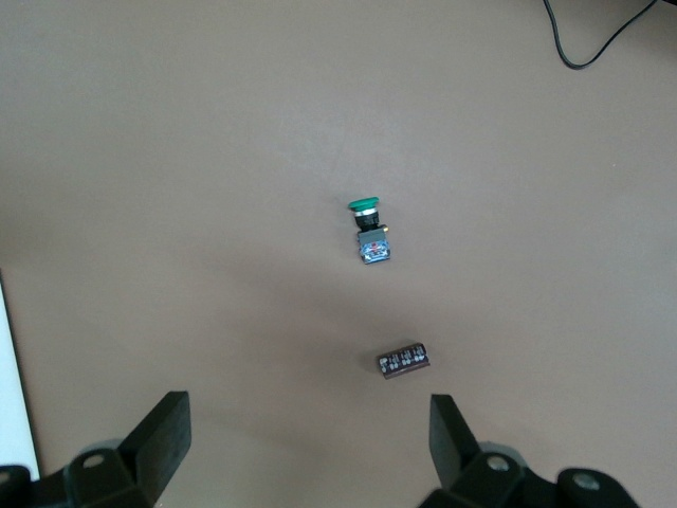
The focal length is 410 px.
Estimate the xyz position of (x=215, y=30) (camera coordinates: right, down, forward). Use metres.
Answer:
(-0.156, -0.280, 0.503)

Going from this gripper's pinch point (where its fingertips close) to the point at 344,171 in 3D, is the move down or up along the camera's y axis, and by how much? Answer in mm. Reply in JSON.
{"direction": "up", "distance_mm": 166}

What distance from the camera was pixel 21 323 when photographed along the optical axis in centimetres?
54.9

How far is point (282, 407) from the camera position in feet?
1.822

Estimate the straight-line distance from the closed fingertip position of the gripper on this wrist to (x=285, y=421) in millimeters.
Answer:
433

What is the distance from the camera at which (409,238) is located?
52.8cm

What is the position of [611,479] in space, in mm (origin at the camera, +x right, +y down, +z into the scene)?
(65, 54, 98)

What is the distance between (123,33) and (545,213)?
0.578 m

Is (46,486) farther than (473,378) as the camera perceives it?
No

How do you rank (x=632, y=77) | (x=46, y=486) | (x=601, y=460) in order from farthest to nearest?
(x=601, y=460) > (x=632, y=77) > (x=46, y=486)

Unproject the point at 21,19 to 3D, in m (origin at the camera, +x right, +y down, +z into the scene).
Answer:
(-0.397, -0.293, 0.506)

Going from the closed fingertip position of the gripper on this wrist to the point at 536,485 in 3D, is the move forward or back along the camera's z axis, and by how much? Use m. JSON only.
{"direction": "back", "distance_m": 0.060}

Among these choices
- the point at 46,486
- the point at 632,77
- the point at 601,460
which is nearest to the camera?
the point at 46,486

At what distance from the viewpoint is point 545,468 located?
0.558 metres

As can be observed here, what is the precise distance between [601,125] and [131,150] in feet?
1.954

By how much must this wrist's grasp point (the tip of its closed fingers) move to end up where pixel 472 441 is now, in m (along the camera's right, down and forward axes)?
(0.048, -0.006, -0.047)

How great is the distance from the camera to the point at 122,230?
533 mm

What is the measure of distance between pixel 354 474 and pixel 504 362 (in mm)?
256

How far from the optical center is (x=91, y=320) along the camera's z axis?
0.547m

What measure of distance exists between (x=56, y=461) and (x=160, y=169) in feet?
1.431

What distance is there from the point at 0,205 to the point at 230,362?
0.364 m

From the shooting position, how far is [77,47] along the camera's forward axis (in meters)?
0.508

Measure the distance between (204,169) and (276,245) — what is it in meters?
0.133

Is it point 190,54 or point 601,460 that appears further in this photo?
point 601,460

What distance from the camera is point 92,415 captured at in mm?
562

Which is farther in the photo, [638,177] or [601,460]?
[601,460]

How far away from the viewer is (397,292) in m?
0.536
